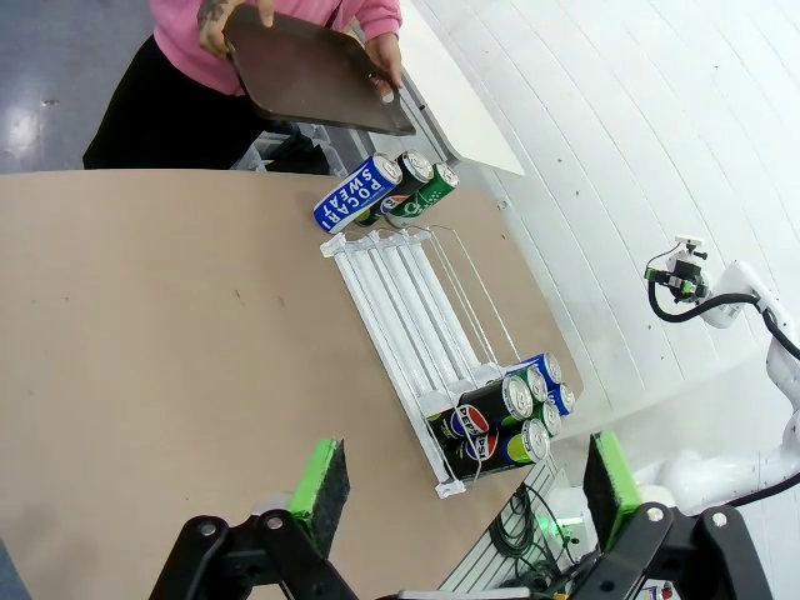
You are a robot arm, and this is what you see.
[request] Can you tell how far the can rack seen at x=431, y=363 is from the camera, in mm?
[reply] Approximately 661mm.
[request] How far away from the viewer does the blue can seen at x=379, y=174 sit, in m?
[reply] 0.551m or so.
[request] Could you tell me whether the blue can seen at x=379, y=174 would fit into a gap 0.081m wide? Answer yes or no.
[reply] Yes
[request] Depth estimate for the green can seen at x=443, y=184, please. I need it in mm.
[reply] The green can seen at x=443, y=184 sits about 680mm away.
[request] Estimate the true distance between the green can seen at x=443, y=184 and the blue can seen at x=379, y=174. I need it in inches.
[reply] About 6.3in, straight-line.
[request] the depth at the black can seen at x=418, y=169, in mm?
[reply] Roughly 619mm from the viewpoint.
